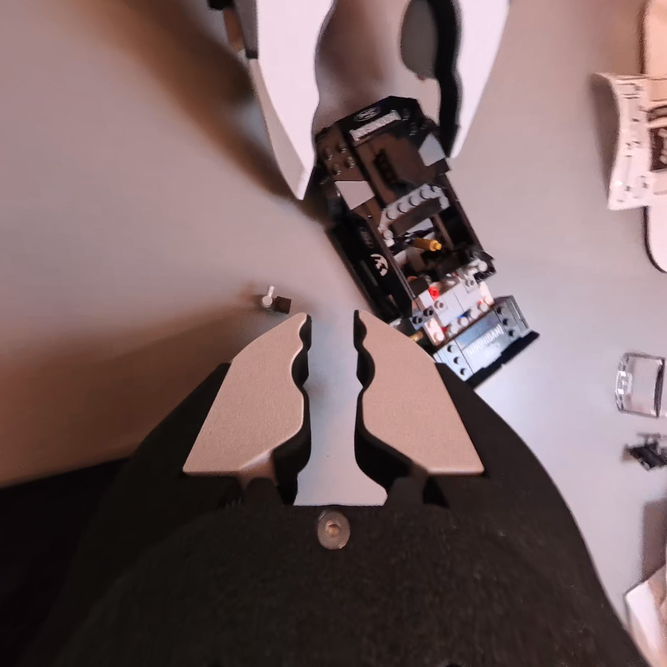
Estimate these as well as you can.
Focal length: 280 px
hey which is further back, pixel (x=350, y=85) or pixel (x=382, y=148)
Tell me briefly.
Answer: Pixel (x=350, y=85), by depth.
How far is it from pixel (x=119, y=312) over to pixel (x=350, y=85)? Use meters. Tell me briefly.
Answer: About 0.183 metres apart.
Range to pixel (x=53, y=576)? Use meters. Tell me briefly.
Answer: About 0.118 metres.
